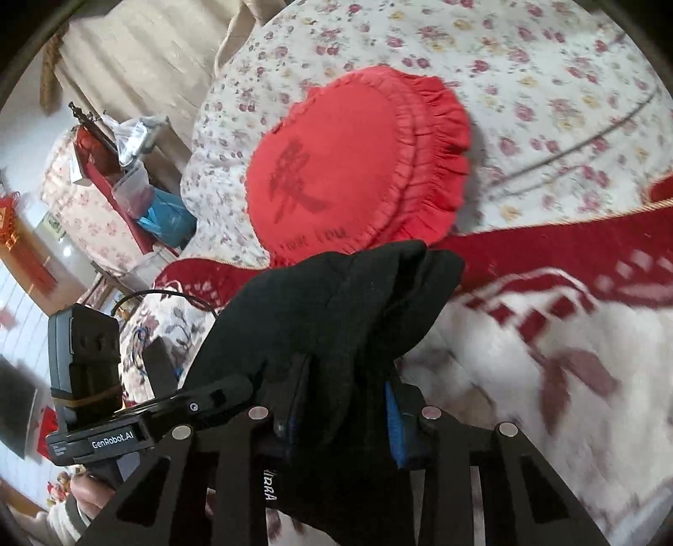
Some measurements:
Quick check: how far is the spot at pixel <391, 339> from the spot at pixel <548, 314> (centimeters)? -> 14.3 centimeters.
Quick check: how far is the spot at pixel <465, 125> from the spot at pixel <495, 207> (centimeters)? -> 12.8 centimeters.
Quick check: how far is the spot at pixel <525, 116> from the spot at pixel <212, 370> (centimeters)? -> 44.4 centimeters.
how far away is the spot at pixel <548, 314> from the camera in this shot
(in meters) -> 0.151 meters.
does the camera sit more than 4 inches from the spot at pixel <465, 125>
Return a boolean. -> True
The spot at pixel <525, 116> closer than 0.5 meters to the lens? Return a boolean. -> True
